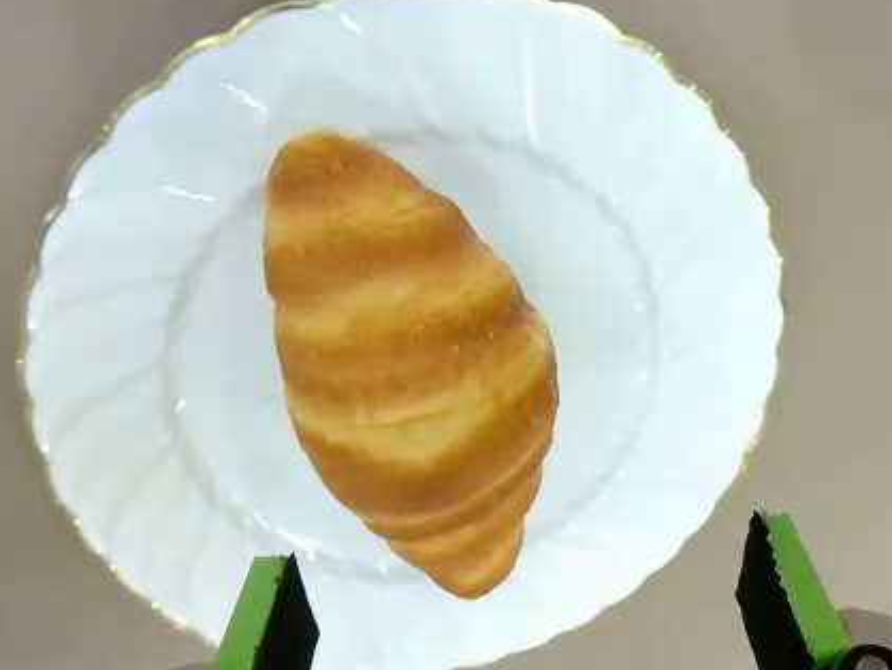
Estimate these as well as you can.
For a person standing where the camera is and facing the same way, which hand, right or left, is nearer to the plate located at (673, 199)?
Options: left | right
right
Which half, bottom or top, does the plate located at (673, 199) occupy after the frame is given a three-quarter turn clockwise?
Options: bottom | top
top
